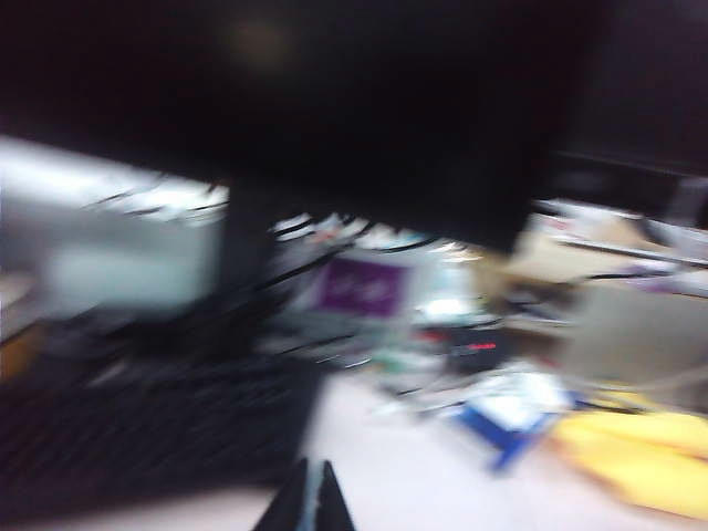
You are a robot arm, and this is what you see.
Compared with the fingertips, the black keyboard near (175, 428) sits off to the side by seventeen centimetres left.
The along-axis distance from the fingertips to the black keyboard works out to twenty-seven centimetres.
